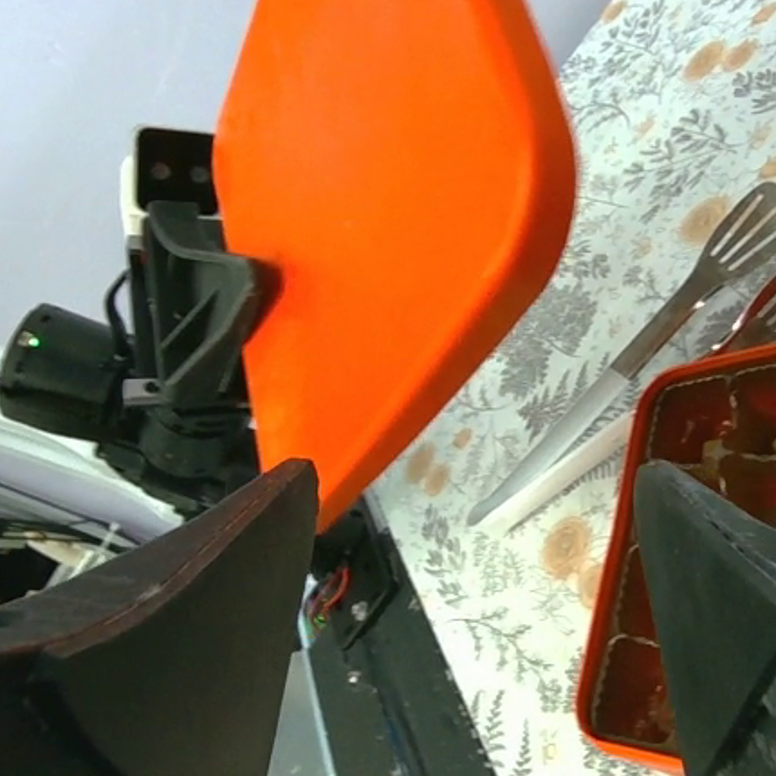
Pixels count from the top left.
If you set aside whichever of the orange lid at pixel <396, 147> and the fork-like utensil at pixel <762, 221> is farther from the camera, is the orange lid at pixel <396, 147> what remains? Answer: yes
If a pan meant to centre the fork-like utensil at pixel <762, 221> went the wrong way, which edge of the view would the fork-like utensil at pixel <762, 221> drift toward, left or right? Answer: right
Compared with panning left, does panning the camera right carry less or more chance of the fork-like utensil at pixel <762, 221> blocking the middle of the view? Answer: more
